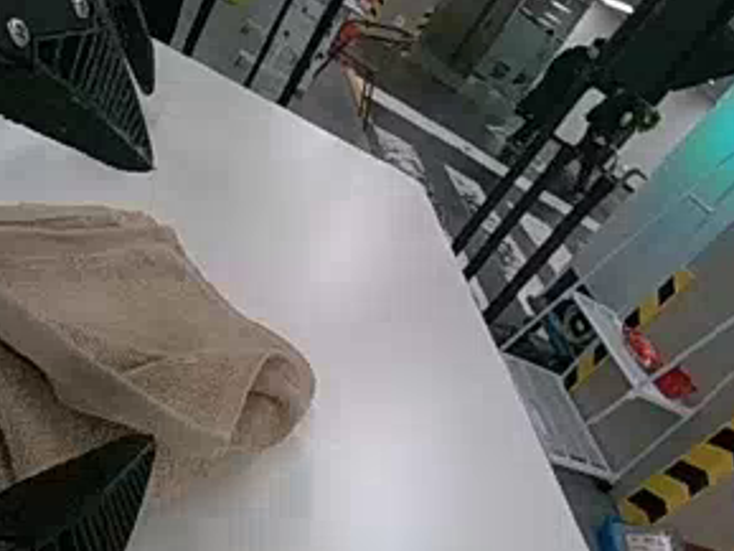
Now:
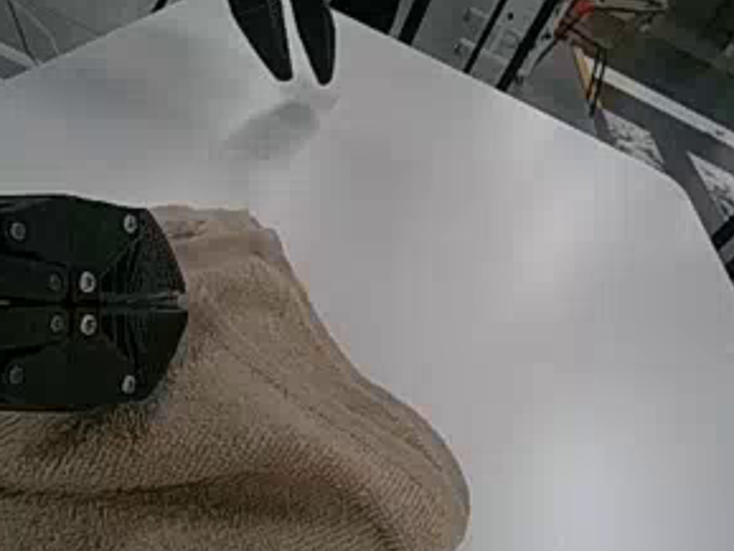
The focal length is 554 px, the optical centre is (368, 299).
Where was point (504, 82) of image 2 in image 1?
[285, 96]
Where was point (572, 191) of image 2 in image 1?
[345, 189]
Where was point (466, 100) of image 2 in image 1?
[260, 117]
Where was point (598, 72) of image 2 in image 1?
[367, 91]
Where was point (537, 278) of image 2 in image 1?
[323, 248]
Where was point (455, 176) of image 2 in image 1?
[259, 176]
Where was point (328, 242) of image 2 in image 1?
[172, 222]
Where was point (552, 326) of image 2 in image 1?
[335, 278]
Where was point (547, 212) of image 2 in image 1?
[328, 203]
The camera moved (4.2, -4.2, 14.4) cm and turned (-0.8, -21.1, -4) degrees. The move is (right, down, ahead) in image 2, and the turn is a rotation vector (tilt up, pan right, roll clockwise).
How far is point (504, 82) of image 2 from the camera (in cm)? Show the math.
Match in image 1: (285, 96)
Lens distortion: small
Corrected for the turn = (285, 96) rotated by (0.8, 21.1, 4) degrees = (507, 85)
Parallax in x = 507 − 504 = 3 px, too small to triangulate
Depth by eye ≈ 164.7 cm
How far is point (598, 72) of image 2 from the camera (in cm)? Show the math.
Match in image 1: (367, 91)
Lens distortion: small
Corrected for the turn = (367, 91) rotated by (0.8, 21.1, 4) degrees = (598, 74)
Parallax in y = 74 − 72 = 2 px, too small to triangulate
Depth by eye ≈ 428.8 cm
